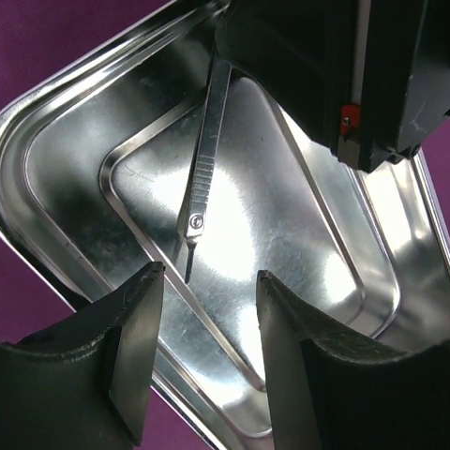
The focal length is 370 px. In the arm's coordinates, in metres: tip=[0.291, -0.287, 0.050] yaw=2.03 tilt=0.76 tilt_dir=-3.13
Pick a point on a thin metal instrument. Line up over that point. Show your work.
Thin metal instrument: pixel (192, 215)
Going straight down, the gripper lands at: (182, 251)
Error right in the picture ≈ -0.001 m
Error up in the picture ≈ 0.022 m
Picture right, in the arm's axes = (cos(yaw), sin(yaw)) = (cos(2.03), sin(2.03)) = (-0.443, 0.896)
Picture up, in the arm's axes = (-sin(yaw), cos(yaw)) = (-0.896, -0.443)
Move = error right * picture right + error up * picture up = -0.001 * (-0.443, 0.896) + 0.022 * (-0.896, -0.443) = (-0.019, -0.011) m
Target = tip + move = (0.291, -0.287) + (-0.019, -0.011) = (0.272, -0.298) m
Length of the move = sqrt((-0.019)^2 + (-0.011)^2) = 0.022 m
Lined up to begin with (within 0.02 m)? 0.022 >= 0.02, so no
